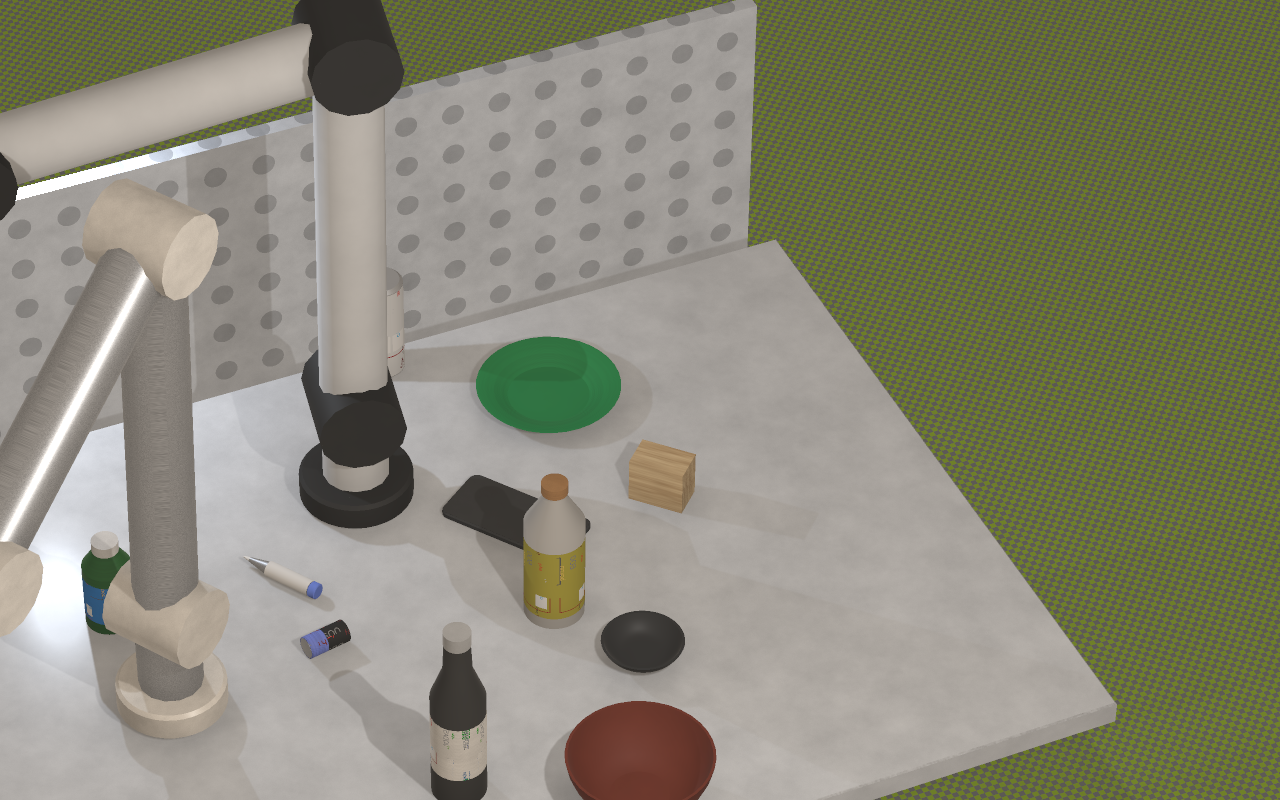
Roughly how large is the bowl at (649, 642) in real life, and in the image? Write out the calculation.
Actual span ≈ 9.1 cm
Endpoints: (601, 642), (684, 642)
Span in the image = 684 − 601 = 83 px
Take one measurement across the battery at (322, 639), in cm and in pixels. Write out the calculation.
Actual span ≈ 5.7 cm
Endpoints: (302, 649), (348, 628)
Span in the image = √((348 − 302)² + (649 − 628)²) = 51 px
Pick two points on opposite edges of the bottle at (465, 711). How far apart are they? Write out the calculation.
Actual span ≈ 5.9 cm
Endpoints: (429, 711), (486, 711)
Span in the image = 486 − 429 = 57 px
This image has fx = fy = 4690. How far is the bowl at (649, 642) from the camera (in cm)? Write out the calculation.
Distance from the camera = focal length × actual span / span in the image = 4690 × 9.1 / 83 = 514.2 cm
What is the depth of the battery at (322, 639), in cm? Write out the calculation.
Distance from the camera = focal length × actual span / span in the image = 4690 × 5.7 / 51 = 524.2 cm
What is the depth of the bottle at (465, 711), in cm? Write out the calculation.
Distance from the camera = focal length × actual span / span in the image = 4690 × 5.9 / 57 = 485.5 cm
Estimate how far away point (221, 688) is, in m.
5.05
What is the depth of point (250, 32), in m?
7.47
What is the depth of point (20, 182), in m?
4.90
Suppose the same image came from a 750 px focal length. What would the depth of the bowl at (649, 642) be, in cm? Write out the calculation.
Distance from the camera = focal length × actual span / span in the image = 750 × 9.1 / 83 = 82.2 cm
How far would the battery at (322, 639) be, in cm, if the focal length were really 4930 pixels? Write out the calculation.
Distance from the camera = focal length × actual span / span in the image = 4930 × 5.7 / 51 = 551.0 cm
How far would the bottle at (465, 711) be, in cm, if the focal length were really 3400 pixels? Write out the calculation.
Distance from the camera = focal length × actual span / span in the image = 3400 × 5.9 / 57 = 351.9 cm
